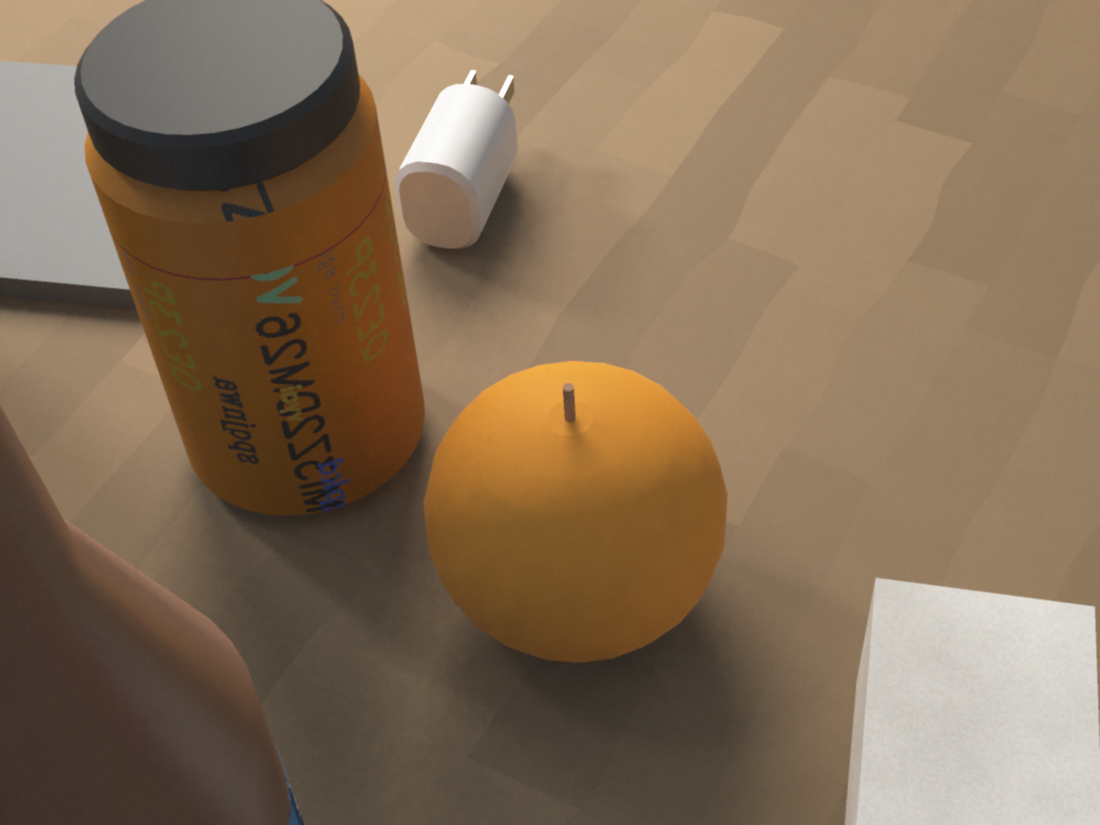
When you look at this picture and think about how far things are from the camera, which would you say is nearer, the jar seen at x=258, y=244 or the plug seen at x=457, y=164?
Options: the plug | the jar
the jar

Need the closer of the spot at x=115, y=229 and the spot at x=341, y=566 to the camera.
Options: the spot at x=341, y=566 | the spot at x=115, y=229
the spot at x=115, y=229

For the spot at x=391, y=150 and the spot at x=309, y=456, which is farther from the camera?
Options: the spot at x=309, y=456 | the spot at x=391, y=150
the spot at x=391, y=150

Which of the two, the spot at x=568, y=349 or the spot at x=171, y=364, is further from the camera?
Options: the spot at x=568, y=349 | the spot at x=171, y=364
the spot at x=568, y=349

